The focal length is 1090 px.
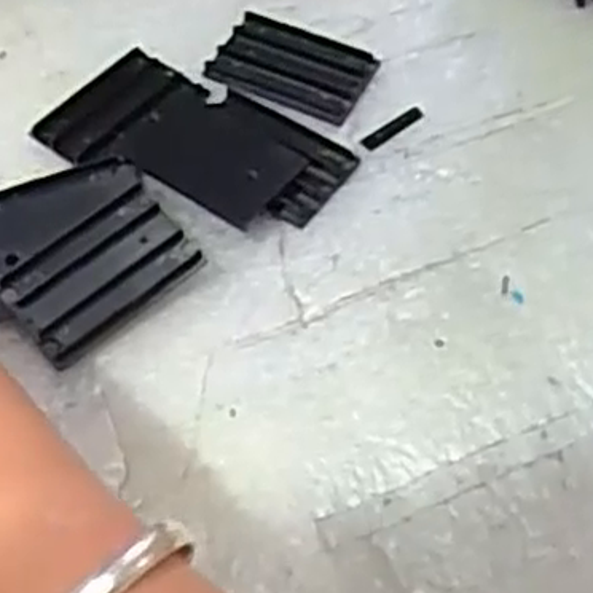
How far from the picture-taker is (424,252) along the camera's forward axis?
1.141 feet

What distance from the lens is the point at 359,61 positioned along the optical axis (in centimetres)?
39.3

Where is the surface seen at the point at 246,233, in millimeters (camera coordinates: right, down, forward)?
(-16, -20, 349)

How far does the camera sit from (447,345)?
1.070ft

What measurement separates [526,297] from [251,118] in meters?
0.11

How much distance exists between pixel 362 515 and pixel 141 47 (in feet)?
0.63

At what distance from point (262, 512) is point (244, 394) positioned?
0.04m

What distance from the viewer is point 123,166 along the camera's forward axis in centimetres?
35.4

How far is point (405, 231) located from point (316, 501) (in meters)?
0.10

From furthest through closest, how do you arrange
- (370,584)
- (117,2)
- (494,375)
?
1. (117,2)
2. (494,375)
3. (370,584)

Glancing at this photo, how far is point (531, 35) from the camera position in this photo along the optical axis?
407 mm

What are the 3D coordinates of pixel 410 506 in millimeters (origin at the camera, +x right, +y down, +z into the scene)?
(31, 56, 299)

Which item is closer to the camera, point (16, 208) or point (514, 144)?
point (16, 208)

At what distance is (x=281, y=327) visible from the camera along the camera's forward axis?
1.089ft

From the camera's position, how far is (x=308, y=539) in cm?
29.1

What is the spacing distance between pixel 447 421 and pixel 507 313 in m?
0.04

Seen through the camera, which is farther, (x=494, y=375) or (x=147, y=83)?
(x=147, y=83)

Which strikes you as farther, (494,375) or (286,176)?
(286,176)

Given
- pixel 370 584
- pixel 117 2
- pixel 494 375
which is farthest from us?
pixel 117 2

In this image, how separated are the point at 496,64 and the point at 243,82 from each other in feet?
0.31

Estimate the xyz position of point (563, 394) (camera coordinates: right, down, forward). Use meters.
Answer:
(0.077, 0.028, 0.319)

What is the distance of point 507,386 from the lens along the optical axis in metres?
0.32

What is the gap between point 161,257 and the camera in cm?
33.2
